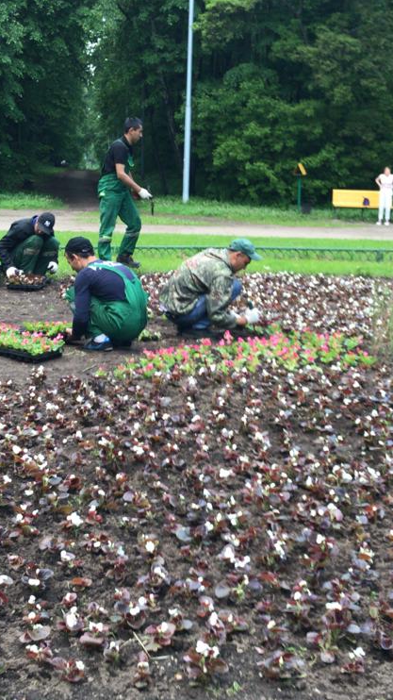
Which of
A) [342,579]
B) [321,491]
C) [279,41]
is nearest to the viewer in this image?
[342,579]

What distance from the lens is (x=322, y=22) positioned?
1436 inches

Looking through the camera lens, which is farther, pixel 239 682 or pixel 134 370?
pixel 134 370

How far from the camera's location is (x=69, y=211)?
102 feet

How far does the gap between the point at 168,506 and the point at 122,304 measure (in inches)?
131

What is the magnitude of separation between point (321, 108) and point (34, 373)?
31151 mm

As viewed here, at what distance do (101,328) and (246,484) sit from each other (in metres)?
3.30

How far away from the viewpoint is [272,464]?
6119mm

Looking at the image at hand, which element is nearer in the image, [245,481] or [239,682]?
[239,682]

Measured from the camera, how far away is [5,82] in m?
35.9

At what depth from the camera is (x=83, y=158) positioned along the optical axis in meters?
74.0

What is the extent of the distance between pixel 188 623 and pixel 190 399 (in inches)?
116

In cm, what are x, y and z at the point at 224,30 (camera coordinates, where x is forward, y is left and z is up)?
(3535, -98, 1105)

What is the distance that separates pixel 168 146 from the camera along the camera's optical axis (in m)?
44.5

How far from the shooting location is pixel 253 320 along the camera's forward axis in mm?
9335

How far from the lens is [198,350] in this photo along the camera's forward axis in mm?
8480

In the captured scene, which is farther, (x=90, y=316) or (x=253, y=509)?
(x=90, y=316)

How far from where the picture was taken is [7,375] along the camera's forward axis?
25.4 ft

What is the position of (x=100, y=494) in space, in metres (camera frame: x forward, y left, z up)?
(5.48, 0.52, -0.78)

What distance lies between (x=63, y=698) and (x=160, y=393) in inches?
141

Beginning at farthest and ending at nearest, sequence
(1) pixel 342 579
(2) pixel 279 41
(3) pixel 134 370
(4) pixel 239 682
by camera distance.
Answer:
(2) pixel 279 41, (3) pixel 134 370, (1) pixel 342 579, (4) pixel 239 682

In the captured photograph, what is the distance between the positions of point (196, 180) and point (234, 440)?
1398 inches

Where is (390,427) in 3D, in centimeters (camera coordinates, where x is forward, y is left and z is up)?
(672, -129, -52)
